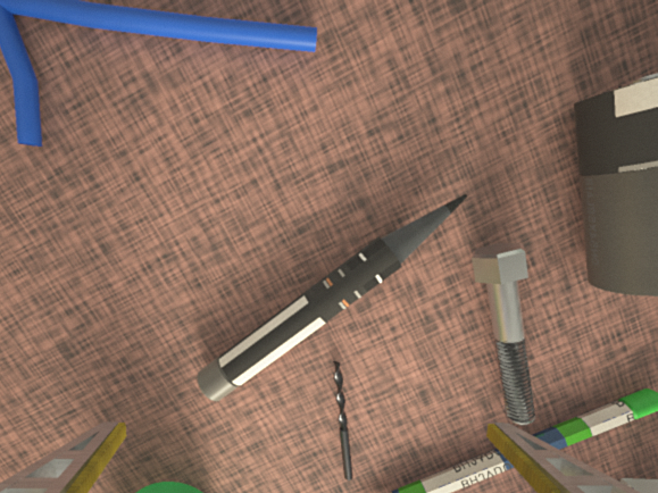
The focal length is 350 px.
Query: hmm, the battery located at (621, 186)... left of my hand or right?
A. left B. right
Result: B. right
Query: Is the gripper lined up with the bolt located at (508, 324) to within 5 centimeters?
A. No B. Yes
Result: A. No
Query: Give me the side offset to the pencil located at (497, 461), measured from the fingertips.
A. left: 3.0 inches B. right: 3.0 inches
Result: B. right: 3.0 inches
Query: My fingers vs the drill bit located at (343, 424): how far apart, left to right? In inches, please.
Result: Right: 0.6 inches
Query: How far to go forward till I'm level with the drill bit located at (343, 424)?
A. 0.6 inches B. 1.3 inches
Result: B. 1.3 inches
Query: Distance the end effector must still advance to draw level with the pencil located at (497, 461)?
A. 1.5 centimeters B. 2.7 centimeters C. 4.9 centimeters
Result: B. 2.7 centimeters
